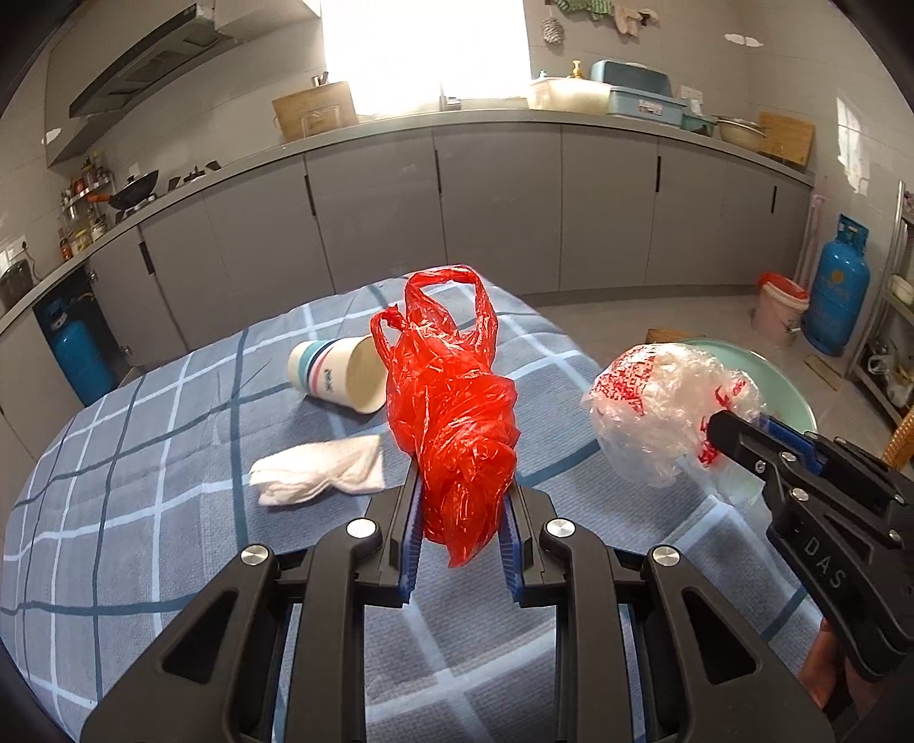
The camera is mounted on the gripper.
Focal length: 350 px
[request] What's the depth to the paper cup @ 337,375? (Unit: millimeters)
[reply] 275
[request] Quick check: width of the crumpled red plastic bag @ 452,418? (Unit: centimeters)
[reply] 4.6
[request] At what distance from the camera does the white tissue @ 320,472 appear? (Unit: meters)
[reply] 0.238
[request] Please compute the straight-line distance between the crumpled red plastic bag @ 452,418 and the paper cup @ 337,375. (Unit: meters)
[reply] 0.189
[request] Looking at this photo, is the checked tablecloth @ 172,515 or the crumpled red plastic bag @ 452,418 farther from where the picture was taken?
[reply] checked tablecloth
